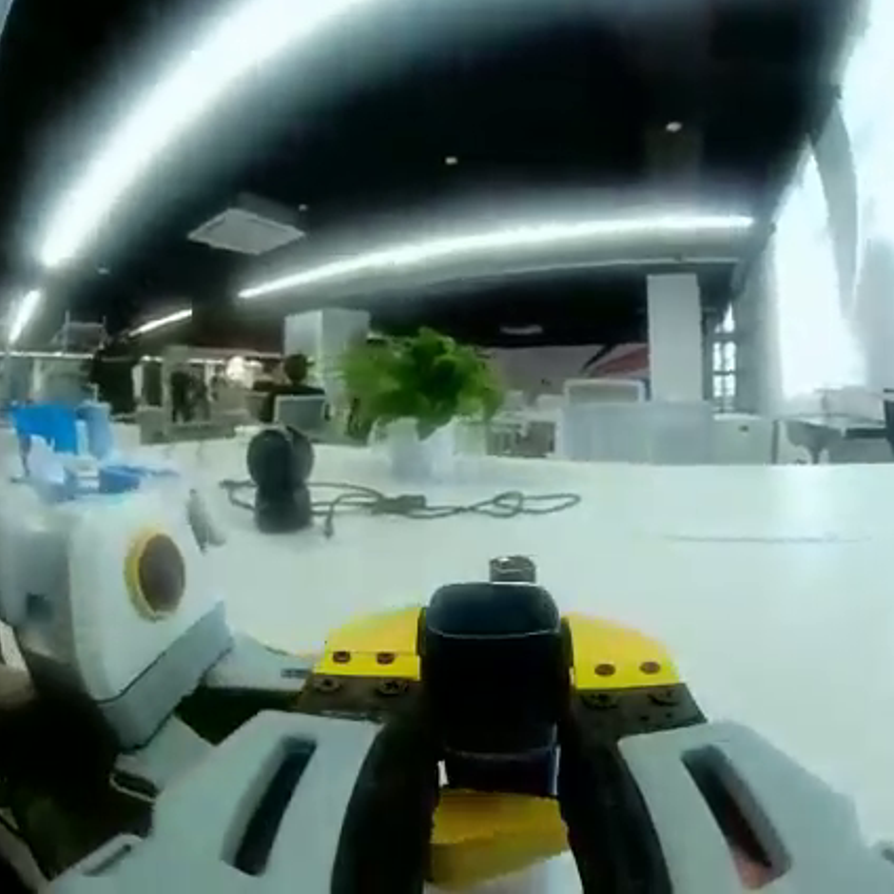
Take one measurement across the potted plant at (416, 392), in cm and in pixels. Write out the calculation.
True size ≈ 23.7 cm
Edges: (379, 428), (464, 347)
Apparent size = √((464 − 379)² + (428 − 347)²) = 117 px
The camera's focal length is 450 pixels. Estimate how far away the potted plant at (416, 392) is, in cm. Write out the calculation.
Depth = focal length × true size / apparent size = 450 × 23.7 / 117 = 91.2 cm
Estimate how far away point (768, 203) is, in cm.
327.5
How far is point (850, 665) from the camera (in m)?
0.19
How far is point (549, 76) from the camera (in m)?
2.00
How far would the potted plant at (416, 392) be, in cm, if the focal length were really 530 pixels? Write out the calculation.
Depth = focal length × true size / apparent size = 530 × 23.7 / 117 = 107.4 cm
